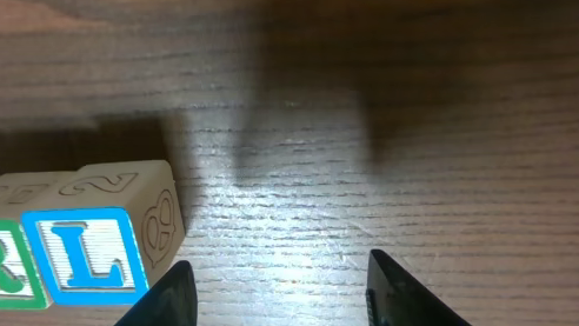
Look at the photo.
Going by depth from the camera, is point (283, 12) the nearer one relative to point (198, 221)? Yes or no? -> yes
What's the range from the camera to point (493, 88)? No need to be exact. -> 105 millimetres
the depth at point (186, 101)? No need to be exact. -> 111 millimetres
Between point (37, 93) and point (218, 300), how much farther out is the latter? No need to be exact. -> 27 millimetres
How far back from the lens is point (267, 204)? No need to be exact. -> 123 millimetres
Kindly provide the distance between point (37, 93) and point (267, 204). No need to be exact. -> 79 millimetres
